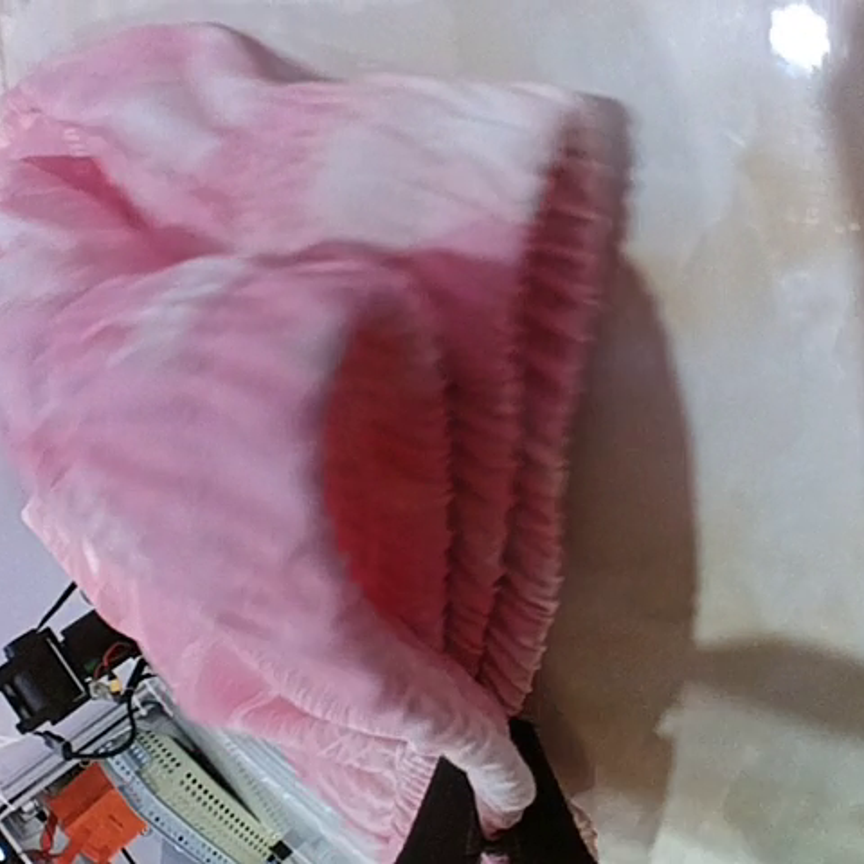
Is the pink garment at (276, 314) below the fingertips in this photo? No.
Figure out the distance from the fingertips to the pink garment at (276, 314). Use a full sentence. From the fingertips, the distance to the pink garment comes to 7.5 centimeters.
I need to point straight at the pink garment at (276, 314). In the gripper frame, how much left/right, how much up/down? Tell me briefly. Shift 2.8 centimeters to the left and 6.9 centimeters up.
